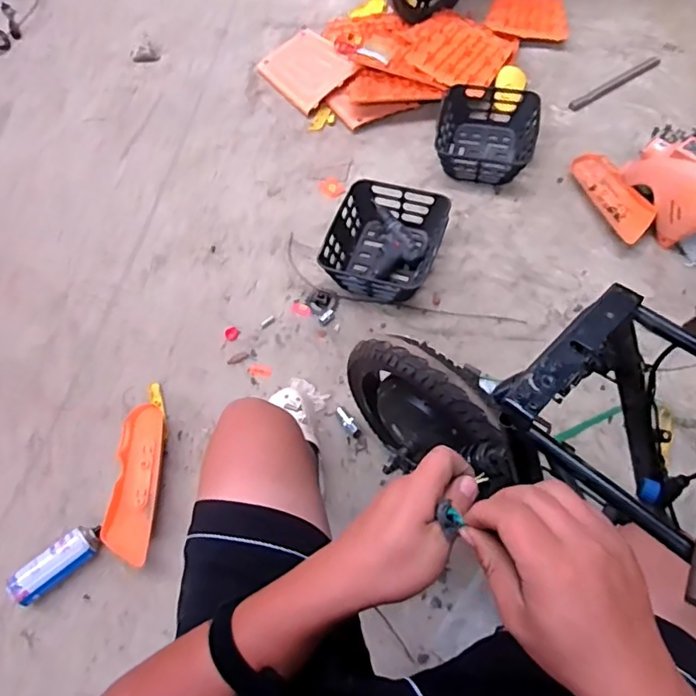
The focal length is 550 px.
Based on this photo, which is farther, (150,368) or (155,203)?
(155,203)

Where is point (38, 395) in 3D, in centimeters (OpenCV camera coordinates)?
(-76.0, 11.7, 132.9)

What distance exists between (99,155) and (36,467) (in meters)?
1.14

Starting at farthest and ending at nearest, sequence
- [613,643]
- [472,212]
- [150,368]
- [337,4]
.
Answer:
1. [337,4]
2. [472,212]
3. [150,368]
4. [613,643]

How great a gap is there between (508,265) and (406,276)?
11.32 inches

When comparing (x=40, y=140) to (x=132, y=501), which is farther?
(x=40, y=140)

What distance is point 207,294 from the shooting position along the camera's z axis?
1.50 meters

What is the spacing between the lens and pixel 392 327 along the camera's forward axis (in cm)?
141.5

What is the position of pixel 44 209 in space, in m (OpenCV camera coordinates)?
(-0.959, -0.437, 1.724)

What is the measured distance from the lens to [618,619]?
30.3 centimetres

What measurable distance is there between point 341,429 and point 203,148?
116.5cm

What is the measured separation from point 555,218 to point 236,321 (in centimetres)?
96.9

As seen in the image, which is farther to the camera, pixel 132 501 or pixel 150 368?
pixel 150 368

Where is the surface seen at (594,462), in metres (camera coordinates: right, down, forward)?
(0.540, 0.251, 1.210)

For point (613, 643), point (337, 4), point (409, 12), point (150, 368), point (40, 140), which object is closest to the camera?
point (613, 643)

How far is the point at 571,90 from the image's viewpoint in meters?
1.99

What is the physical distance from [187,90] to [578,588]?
7.367 feet

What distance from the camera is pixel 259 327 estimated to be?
1444 millimetres

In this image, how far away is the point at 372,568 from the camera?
0.37 meters

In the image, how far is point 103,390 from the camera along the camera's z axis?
1.35 metres

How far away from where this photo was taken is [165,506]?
3.837ft

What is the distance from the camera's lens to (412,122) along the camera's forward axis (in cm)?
186.0

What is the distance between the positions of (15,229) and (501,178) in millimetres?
1491
